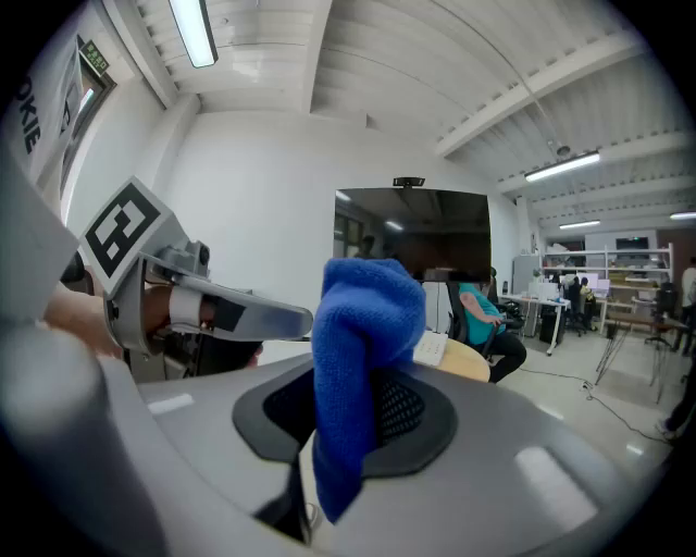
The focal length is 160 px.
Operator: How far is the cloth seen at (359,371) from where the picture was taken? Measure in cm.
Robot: Looking through the camera, the cloth seen at (359,371) is about 7.4 centimeters away.
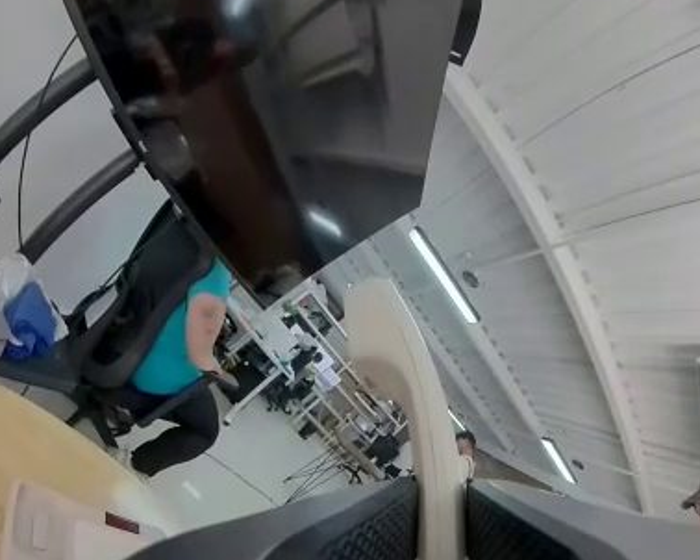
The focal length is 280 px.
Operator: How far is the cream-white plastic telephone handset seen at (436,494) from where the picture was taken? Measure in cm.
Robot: Looking through the camera, the cream-white plastic telephone handset seen at (436,494) is about 7.7 centimeters away.
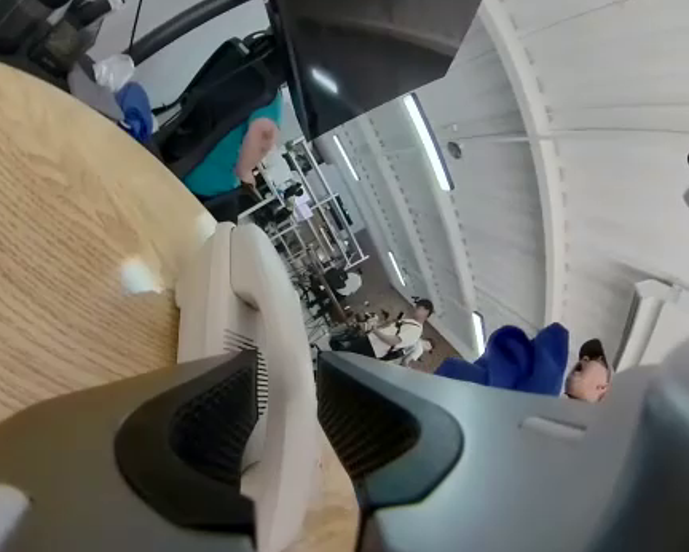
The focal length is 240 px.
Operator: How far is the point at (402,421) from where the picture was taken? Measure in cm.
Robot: Looking through the camera, the point at (402,421) is about 6.2 centimeters away.
